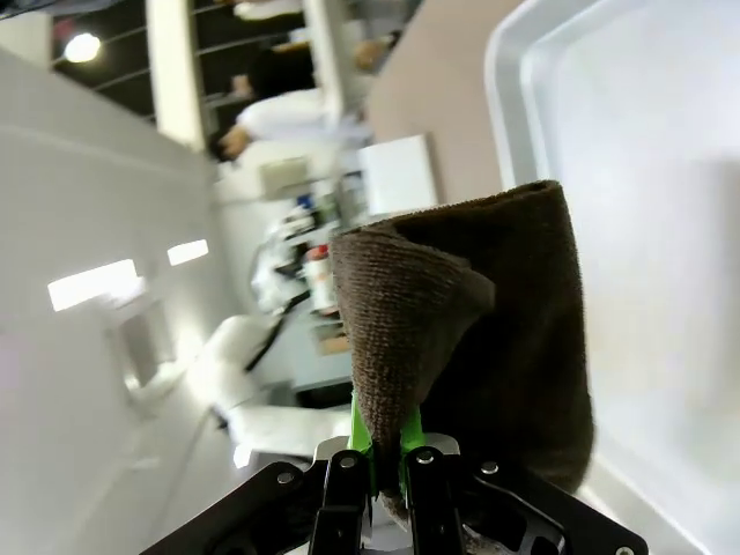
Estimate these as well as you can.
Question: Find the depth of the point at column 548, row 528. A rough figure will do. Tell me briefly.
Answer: 8 centimetres or so.

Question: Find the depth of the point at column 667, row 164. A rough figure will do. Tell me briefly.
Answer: 18 centimetres or so.

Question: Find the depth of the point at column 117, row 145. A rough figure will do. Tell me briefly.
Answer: 313 centimetres or so.

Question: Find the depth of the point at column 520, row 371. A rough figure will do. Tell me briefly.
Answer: 14 centimetres or so.

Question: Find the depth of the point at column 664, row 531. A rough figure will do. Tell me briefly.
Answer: 19 centimetres or so.

